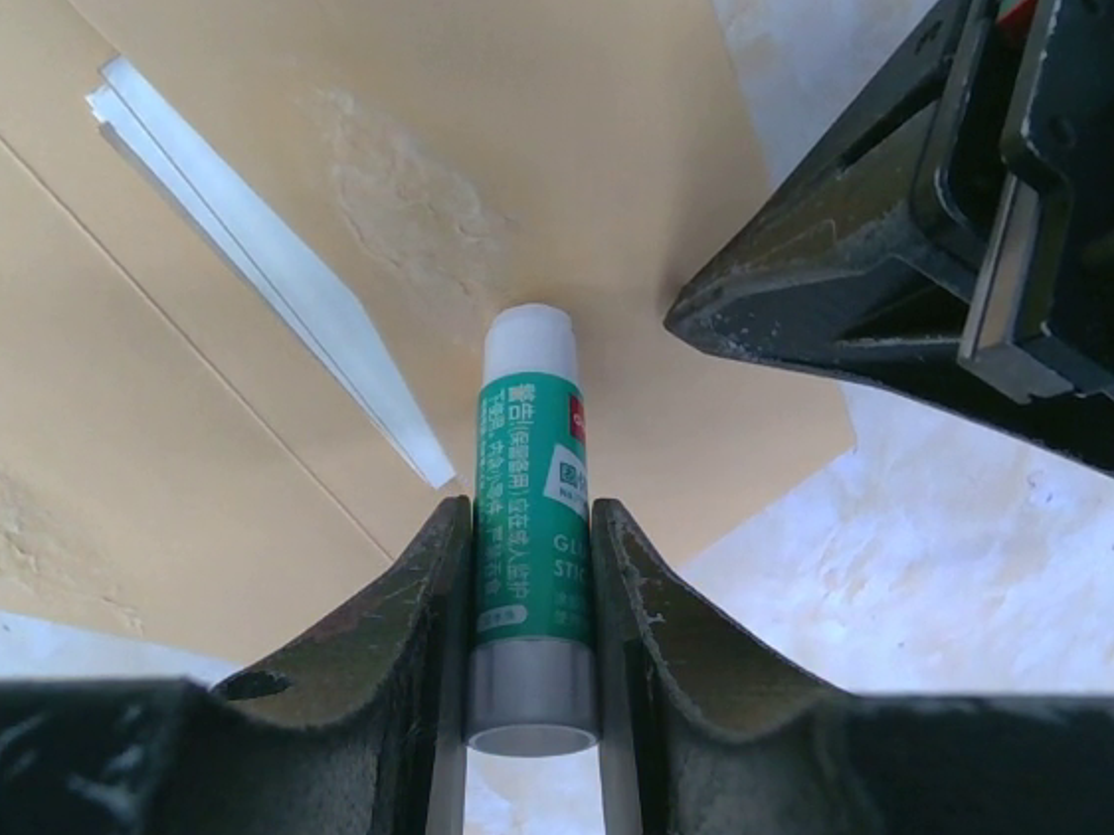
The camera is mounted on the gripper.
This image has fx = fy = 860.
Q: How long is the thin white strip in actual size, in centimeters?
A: 9 cm
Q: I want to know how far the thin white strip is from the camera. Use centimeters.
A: 14 cm
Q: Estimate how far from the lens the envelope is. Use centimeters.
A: 13 cm
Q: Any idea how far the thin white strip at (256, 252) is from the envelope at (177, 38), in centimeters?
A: 3 cm
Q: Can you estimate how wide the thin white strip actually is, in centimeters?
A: 1 cm
